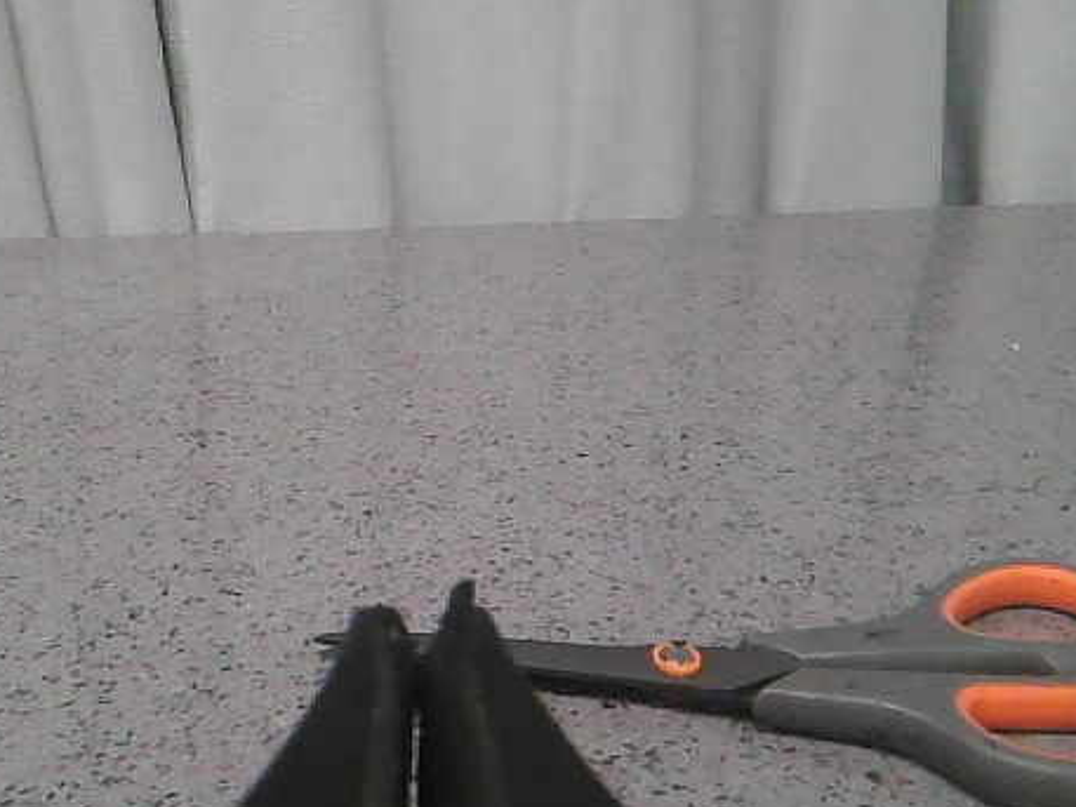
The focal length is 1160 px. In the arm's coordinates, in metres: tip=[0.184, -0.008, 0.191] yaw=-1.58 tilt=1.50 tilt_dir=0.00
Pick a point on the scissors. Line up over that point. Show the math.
Scissors: pixel (933, 690)
Going straight down, the gripper lands: below the image
Error right in the image ≈ 0.104 m
Error up in the image ≈ 0.095 m
Image right, in the arm's axes = (cos(yaw), sin(yaw)) = (cos(-1.58), sin(-1.58)) = (-0.009, -1.000)
Image up, in the arm's axes = (-sin(yaw), cos(yaw)) = (1.000, -0.009)
Move = error right * image right + error up * image up = 0.104 * (-0.009, -1.000) + 0.095 * (1.000, -0.009) = (0.094, -0.105) m
Goal = tip + move = (0.184, -0.008) + (0.094, -0.105) = (0.278, -0.113) m
Distance to move = sqrt(0.094^2 + (-0.105)^2) = 0.141 m
Already lined up (within 0.02 m)? 0.141 >= 0.02, so no
